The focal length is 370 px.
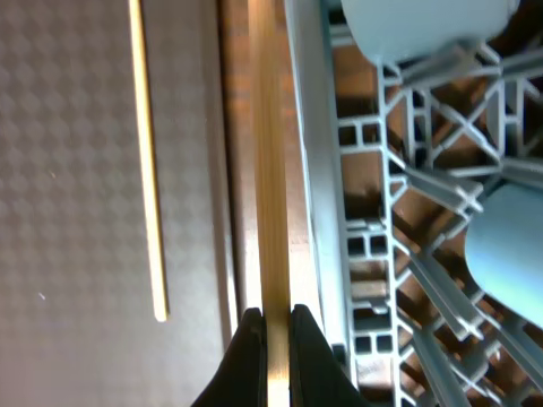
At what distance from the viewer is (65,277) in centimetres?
26.6

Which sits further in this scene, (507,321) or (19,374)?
(19,374)

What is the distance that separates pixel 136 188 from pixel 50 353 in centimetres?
15.0

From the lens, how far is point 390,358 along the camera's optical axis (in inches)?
9.51

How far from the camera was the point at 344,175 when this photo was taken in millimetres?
229

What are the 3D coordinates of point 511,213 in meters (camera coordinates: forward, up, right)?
(0.176, -0.005, 0.118)

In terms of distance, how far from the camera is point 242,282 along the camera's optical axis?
253mm

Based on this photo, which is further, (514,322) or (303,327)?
(514,322)

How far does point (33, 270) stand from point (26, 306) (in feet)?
0.099

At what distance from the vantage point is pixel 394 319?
0.741ft

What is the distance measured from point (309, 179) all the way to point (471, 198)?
0.061 meters

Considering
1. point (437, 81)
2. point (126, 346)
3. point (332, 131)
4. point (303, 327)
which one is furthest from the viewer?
point (126, 346)

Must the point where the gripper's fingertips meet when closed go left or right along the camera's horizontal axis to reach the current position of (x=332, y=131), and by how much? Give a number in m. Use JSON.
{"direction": "right", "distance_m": 0.019}

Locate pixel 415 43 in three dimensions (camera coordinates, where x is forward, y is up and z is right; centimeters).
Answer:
(13.9, 6.2, 5.6)

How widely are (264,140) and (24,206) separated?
0.239 meters

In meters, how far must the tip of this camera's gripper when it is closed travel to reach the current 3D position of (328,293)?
0.051

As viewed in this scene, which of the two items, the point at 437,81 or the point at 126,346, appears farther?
the point at 126,346

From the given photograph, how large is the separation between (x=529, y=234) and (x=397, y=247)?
2.82 inches

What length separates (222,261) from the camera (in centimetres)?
24.9

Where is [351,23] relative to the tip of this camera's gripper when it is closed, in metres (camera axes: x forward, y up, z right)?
(0.037, 0.100, 0.026)

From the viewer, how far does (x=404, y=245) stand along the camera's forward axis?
217 millimetres

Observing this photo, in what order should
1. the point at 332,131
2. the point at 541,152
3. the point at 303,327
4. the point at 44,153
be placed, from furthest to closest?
the point at 44,153
the point at 541,152
the point at 332,131
the point at 303,327

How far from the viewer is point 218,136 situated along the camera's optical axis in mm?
232

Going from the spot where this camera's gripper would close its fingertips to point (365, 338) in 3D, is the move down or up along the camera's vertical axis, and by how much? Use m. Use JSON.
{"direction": "down", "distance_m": 0.053}

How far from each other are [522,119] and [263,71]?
0.177 meters

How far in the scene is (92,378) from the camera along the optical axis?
282 millimetres

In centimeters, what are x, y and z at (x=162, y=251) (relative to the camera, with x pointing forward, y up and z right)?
(25.3, -3.3, -7.4)
